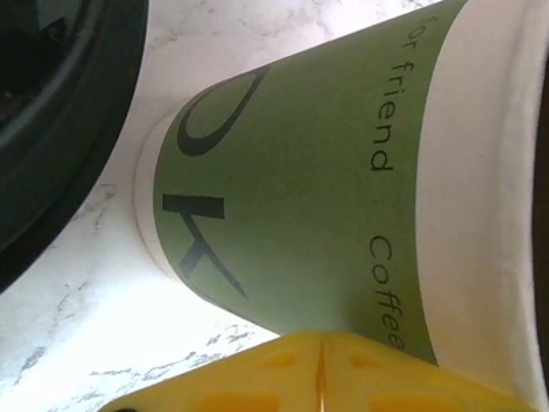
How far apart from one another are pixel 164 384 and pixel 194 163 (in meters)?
0.059

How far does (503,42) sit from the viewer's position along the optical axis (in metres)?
0.068

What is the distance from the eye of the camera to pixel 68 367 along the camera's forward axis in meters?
0.134

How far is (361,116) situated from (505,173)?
1.10 inches

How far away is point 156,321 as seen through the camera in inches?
5.95

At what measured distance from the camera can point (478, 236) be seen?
0.066 meters

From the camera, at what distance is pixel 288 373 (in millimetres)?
75

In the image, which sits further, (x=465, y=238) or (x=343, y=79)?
(x=343, y=79)

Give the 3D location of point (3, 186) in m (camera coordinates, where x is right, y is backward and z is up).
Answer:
(-0.021, -0.044, 0.002)

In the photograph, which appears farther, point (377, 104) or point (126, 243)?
point (126, 243)

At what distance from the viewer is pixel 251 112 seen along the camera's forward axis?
11.0cm

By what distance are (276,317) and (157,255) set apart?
48mm

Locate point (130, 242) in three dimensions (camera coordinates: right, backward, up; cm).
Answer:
(-3.8, -14.5, -0.9)

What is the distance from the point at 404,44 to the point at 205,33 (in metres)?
0.092

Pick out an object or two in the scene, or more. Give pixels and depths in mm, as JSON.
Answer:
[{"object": "takeout coffee", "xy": [294, 187], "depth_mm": 93}]

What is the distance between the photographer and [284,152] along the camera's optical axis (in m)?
0.097

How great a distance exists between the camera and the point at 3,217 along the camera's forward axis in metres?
0.045

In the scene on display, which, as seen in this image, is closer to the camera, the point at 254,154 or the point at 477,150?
the point at 477,150
